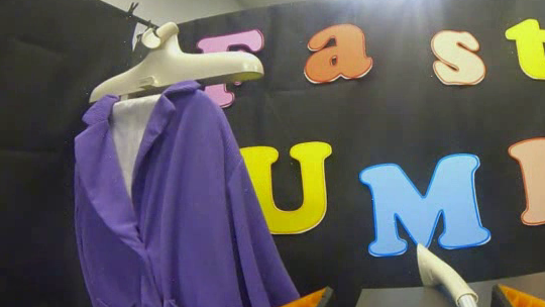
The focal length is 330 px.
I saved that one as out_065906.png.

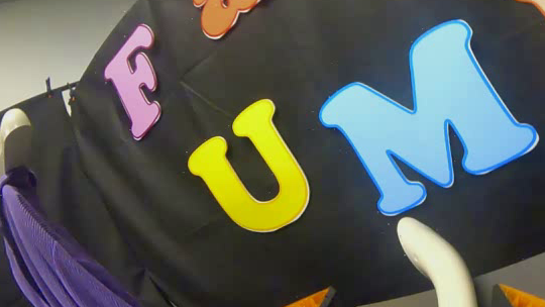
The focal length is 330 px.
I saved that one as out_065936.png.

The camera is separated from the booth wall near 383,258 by 69 cm.
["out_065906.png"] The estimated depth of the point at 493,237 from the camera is 79 cm.
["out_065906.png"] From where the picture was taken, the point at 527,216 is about 75 cm away.
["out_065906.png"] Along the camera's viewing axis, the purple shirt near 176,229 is 45 cm out.
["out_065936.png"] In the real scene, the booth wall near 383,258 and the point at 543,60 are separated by 60 cm, point to point.
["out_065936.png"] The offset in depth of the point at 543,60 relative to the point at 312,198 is -31 cm.
